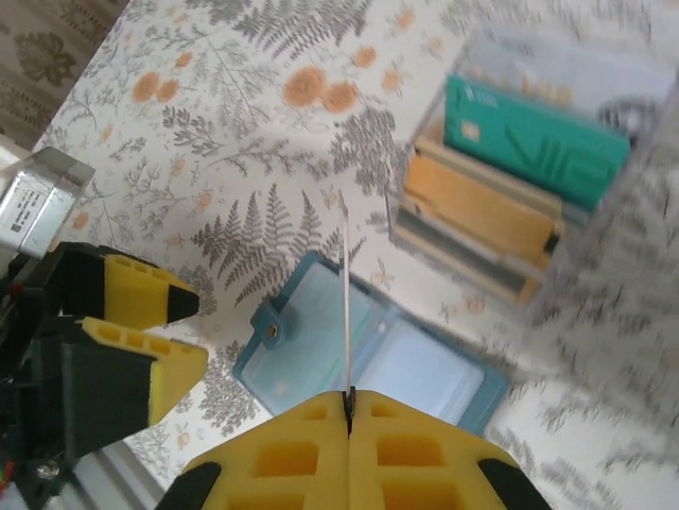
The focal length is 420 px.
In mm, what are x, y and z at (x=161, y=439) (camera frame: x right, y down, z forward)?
(-134, 136, 304)

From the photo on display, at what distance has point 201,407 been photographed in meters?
0.299

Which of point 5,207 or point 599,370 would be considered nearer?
point 5,207

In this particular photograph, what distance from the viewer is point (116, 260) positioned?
255 millimetres

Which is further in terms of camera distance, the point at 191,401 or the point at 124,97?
the point at 124,97

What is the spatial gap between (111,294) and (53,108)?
46.8cm

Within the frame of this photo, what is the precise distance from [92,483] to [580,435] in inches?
13.51

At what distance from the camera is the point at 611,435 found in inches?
7.78

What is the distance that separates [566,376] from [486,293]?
0.058 meters

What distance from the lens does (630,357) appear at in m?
0.204

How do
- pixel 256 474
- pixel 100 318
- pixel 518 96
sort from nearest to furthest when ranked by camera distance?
pixel 256 474 < pixel 518 96 < pixel 100 318

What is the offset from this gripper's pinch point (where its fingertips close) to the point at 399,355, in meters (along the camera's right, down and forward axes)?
(0.031, 0.022, 0.145)

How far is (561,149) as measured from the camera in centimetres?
19.6

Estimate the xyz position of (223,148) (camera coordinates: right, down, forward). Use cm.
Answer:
(-10.8, -9.6, 37.3)

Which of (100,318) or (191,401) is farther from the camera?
(191,401)

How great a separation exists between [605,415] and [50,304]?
0.931 ft

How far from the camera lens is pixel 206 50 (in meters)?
0.431

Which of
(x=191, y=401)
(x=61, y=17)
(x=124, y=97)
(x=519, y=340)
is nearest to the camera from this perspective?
(x=519, y=340)

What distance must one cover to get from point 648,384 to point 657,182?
0.352 feet

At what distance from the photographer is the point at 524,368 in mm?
222

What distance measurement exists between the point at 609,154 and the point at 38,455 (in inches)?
11.16

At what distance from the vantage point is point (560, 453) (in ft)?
0.668

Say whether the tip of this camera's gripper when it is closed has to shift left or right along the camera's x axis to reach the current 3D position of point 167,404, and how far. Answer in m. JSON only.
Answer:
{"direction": "left", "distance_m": 0.085}

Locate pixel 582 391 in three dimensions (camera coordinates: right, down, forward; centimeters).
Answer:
(12.2, 6.9, 20.7)

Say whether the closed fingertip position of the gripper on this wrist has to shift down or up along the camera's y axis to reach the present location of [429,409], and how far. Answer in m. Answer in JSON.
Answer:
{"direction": "down", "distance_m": 0.047}

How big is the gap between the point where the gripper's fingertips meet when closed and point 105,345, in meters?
0.130

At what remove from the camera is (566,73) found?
197 mm
